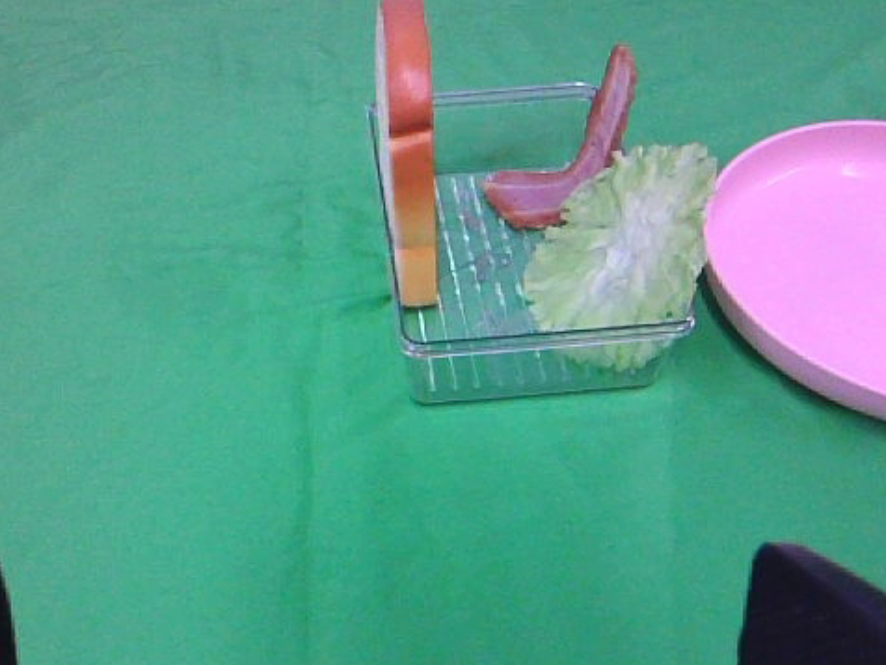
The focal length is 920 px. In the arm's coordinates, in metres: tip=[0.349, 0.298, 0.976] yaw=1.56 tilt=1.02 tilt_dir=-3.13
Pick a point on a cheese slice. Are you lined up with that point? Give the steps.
Cheese slice: pixel (402, 32)
Where the gripper would land, going straight down: below the image
Gap right in the image ≈ 0.012 m
Gap up in the image ≈ 0.308 m
Image right, in the arm's axes = (cos(yaw), sin(yaw)) = (cos(1.56), sin(1.56)) = (0.011, 1.000)
Image up, in the arm's axes = (-sin(yaw), cos(yaw)) = (-1.000, 0.011)
Move = gap right * image right + gap up * image up = 0.012 * (0.011, 1.000) + 0.308 * (-1.000, 0.011) = (-0.308, 0.015) m
Goal = tip + move = (0.349, 0.298) + (-0.308, 0.015) = (0.041, 0.313) m
Length of the move = sqrt((-0.308)^2 + 0.015^2) = 0.308 m
Lined up (within 0.02 m)? 0.308 >= 0.02, so no
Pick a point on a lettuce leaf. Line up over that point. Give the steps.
Lettuce leaf: pixel (622, 263)
Where the gripper would land, going straight down: below the image
Gap right in the image ≈ 0.124 m
Gap up in the image ≈ 0.276 m
Image right, in the arm's axes = (cos(yaw), sin(yaw)) = (cos(1.56), sin(1.56)) = (0.011, 1.000)
Image up, in the arm's axes = (-sin(yaw), cos(yaw)) = (-1.000, 0.011)
Move = gap right * image right + gap up * image up = 0.124 * (0.011, 1.000) + 0.276 * (-1.000, 0.011) = (-0.275, 0.127) m
Goal = tip + move = (0.349, 0.298) + (-0.275, 0.127) = (0.074, 0.425) m
Length of the move = sqrt((-0.275)^2 + 0.127^2) = 0.303 m
Lined up already (within 0.02 m)? 0.303 >= 0.02, so no
